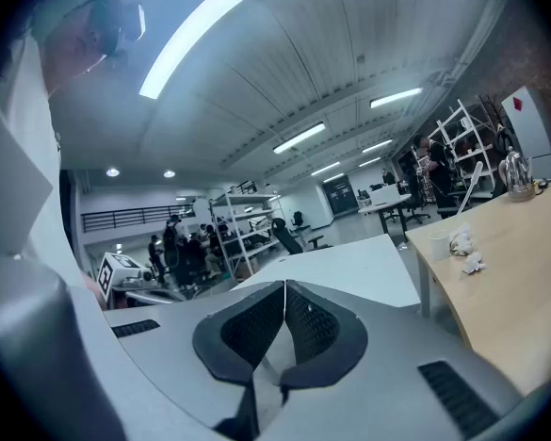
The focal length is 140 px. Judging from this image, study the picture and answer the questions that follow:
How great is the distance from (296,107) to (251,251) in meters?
2.934

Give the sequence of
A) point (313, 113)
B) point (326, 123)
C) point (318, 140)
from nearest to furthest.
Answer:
point (313, 113) → point (326, 123) → point (318, 140)

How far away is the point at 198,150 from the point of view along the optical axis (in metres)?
2.555

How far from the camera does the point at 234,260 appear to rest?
2.901 m

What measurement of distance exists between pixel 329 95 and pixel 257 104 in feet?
4.280

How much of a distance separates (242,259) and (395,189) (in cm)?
290.5

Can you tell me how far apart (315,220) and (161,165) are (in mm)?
4900

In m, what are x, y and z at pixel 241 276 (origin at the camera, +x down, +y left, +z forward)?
(1.150, 0.700, 2.805)

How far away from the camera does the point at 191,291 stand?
252.5 centimetres

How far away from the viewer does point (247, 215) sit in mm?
3008

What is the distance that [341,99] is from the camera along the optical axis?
72.72 inches

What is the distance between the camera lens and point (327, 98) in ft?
6.385

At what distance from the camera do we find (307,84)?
1634 mm

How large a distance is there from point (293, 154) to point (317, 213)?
2.294 m

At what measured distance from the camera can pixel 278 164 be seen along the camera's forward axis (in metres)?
4.568

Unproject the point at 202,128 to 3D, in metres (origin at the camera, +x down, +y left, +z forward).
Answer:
(-1.543, 1.275, 2.024)

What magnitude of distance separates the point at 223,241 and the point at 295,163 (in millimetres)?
3253

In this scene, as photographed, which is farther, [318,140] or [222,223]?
[318,140]

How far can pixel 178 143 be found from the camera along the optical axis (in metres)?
2.147

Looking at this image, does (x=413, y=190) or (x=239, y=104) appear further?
(x=413, y=190)

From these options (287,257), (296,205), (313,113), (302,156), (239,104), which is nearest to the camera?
(287,257)

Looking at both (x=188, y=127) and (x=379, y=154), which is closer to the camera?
(x=188, y=127)

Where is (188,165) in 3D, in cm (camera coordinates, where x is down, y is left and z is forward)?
(-126.6, 204.7, 294.3)
